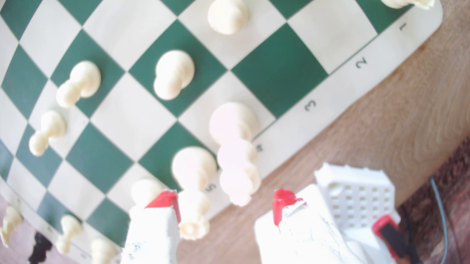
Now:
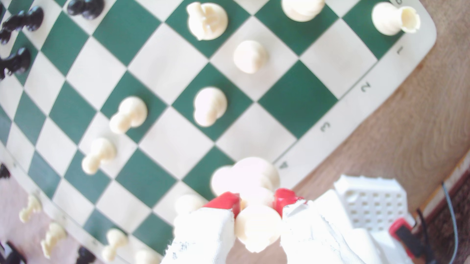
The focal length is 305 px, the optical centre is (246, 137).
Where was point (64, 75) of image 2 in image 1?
[18, 39]
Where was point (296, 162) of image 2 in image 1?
[273, 146]
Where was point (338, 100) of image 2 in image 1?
[328, 75]
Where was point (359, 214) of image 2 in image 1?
[341, 209]
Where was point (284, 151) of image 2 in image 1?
[260, 131]
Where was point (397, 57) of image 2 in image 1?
[399, 34]
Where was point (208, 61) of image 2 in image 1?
[177, 19]
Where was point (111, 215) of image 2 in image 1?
[63, 200]
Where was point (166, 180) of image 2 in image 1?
[121, 161]
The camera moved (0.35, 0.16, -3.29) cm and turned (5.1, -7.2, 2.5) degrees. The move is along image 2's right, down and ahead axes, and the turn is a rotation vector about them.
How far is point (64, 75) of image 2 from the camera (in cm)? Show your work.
Same point in image 1: (18, 39)
Lens distortion: too large to triangulate
Estimated depth ≈ 17.2 cm
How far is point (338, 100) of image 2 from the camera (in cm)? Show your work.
Same point in image 1: (328, 75)
Lens distortion: small
With the camera's turn undone = (328, 75) rotated by (-5.1, 7.2, -2.5) degrees = (367, 96)
Parallax in x = 367 − 338 = 29 px
Pixels from centre = 367 − 246 = 121 px
Depth = (focal length × move right − pixels from centre × move ahead) / parallax = (305 × 0.35 − 121 × (-3.29)) / 29 = (106.75 − (-398.09)) / 29 = 504.84 / 29 = 17.4 cm
